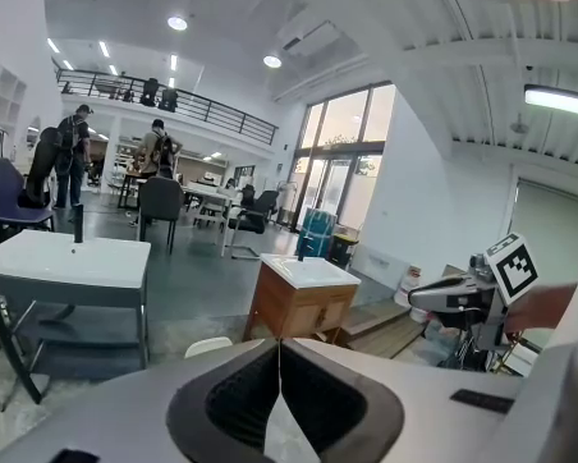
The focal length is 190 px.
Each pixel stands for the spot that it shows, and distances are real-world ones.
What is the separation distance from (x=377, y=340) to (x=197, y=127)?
6893mm

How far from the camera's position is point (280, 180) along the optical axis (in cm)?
637.0

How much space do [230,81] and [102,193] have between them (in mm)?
5199

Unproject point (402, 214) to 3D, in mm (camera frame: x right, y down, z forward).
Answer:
(2034, -331, 3227)

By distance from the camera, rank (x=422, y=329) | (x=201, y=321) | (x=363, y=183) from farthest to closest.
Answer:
(x=363, y=183) > (x=422, y=329) > (x=201, y=321)

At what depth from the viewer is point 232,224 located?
2.29m

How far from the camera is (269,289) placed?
112.6 centimetres

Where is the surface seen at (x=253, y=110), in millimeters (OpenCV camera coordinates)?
(-1194, -4302, 6219)

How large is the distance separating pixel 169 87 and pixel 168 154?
4.56 m

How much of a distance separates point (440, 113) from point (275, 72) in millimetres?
5563

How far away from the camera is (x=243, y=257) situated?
8.020ft

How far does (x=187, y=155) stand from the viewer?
601.6 centimetres

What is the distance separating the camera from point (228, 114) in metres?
5.85

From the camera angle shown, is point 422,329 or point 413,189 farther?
point 413,189

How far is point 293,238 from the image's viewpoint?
4.87 m

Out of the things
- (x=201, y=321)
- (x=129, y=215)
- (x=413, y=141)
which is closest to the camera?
(x=201, y=321)

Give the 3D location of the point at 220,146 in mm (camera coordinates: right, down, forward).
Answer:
(-2313, -2959, 6163)

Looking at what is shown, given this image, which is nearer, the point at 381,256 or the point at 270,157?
the point at 381,256

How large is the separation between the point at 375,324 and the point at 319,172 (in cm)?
446.3

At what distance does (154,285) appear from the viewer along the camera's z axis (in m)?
1.24

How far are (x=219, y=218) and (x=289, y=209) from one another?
3783 millimetres

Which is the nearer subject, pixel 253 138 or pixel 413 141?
pixel 413 141

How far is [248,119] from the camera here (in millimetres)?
6259
